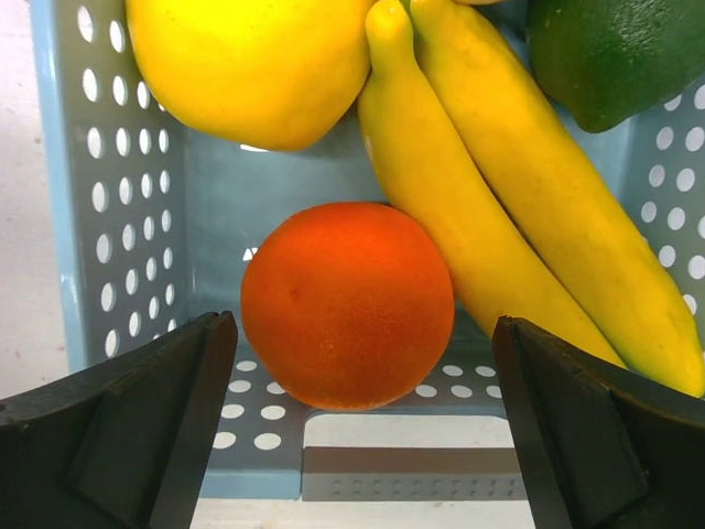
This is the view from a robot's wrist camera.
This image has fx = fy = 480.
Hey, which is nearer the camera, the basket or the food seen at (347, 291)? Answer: The food.
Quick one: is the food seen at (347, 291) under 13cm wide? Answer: Yes.
